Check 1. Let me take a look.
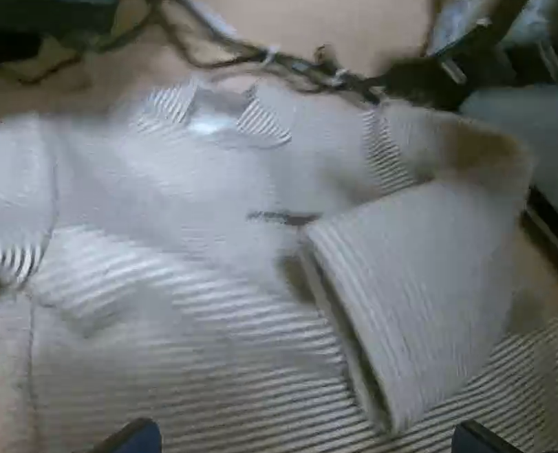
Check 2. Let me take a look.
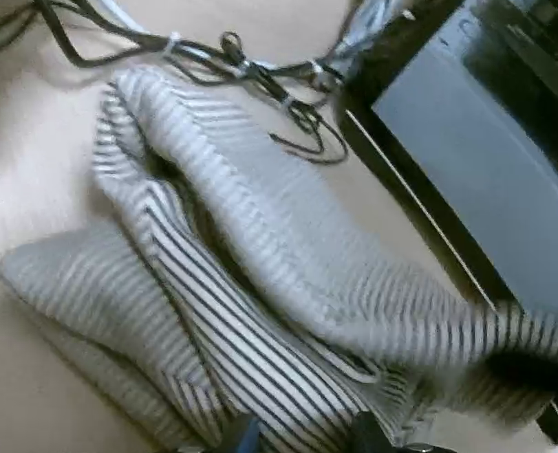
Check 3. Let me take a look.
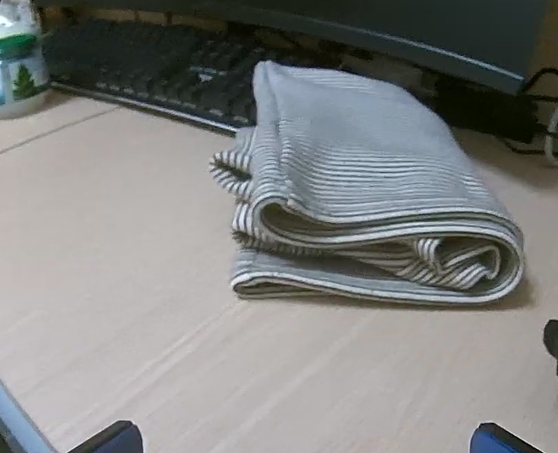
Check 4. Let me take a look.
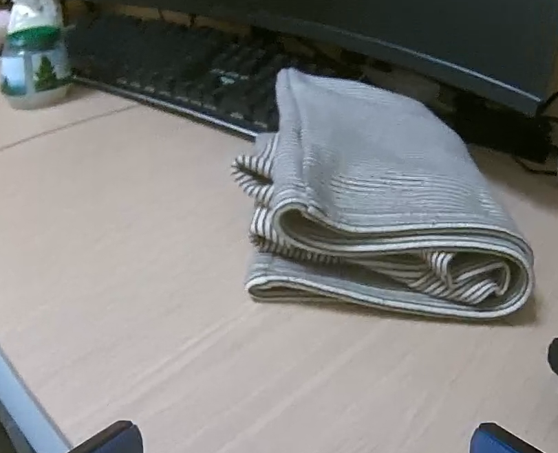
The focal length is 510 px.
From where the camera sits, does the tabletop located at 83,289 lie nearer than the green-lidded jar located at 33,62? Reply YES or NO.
YES

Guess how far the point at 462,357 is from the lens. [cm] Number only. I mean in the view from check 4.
25

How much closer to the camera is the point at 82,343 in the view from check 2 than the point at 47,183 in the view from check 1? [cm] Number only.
6

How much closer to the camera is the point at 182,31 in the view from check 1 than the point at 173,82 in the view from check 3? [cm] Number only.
11

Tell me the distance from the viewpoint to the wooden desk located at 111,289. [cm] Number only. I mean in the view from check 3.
27

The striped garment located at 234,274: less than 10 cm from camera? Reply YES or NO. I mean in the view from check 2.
NO

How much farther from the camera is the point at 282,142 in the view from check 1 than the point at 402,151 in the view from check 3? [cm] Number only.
5

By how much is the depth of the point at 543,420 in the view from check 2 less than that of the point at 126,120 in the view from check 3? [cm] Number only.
14

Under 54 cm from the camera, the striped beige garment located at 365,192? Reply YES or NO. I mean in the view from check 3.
YES

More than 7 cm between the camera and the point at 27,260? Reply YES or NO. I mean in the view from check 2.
YES

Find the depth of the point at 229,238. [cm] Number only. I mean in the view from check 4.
32

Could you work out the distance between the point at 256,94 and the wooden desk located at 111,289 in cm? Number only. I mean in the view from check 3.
16

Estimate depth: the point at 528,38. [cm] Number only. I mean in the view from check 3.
31

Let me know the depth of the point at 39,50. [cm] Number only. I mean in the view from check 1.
31

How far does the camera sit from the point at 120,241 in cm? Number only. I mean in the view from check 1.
20

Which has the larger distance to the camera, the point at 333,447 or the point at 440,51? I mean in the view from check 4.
point at 440,51

